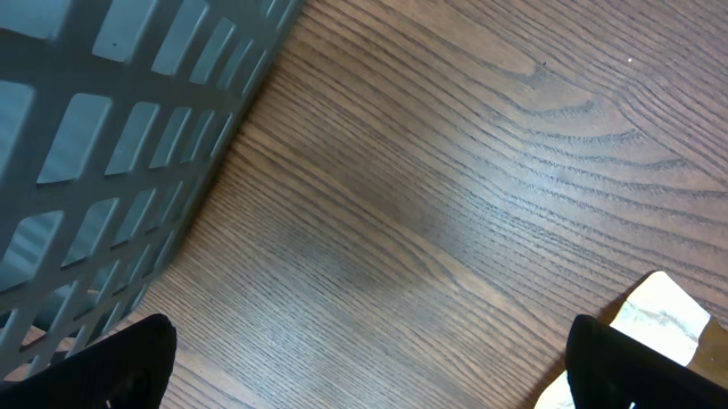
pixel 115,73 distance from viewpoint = 94 millimetres
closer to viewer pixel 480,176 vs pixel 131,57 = pixel 131,57
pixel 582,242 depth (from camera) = 224 millimetres
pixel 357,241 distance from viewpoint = 239 millimetres
